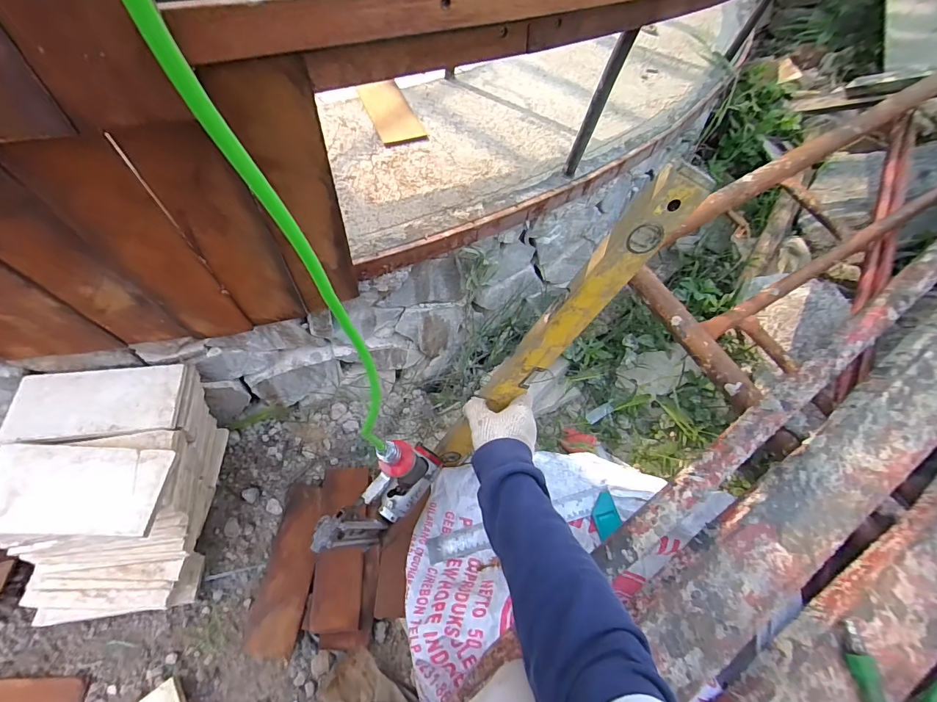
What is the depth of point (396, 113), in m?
0.779
